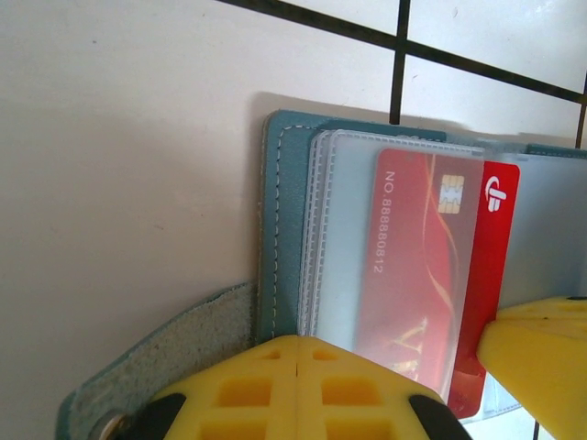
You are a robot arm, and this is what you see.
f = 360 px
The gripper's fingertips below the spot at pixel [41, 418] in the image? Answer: no
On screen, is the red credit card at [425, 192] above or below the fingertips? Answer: above
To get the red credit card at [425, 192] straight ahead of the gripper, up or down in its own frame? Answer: up
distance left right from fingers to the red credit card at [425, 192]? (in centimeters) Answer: right: 3.6 cm
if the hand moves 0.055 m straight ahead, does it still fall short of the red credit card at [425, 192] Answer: no
